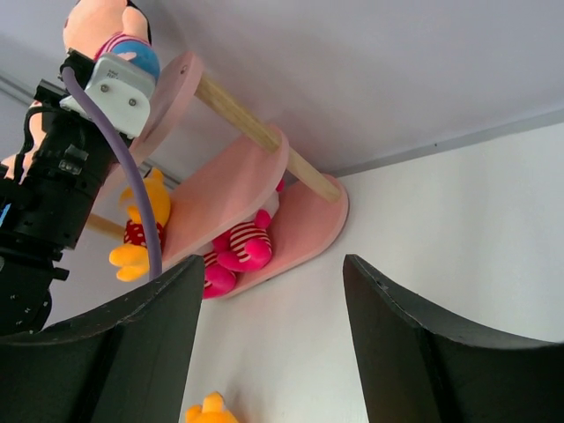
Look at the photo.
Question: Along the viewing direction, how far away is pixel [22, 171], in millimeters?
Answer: Estimated at 294 mm.

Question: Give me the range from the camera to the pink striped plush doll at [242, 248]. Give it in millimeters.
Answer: About 645 mm.

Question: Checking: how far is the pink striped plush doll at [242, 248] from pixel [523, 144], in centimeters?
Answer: ~46.8 cm

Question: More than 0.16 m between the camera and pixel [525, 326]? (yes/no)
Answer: yes

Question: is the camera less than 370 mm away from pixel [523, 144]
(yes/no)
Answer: no

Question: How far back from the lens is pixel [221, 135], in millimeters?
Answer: Depth: 704 mm.

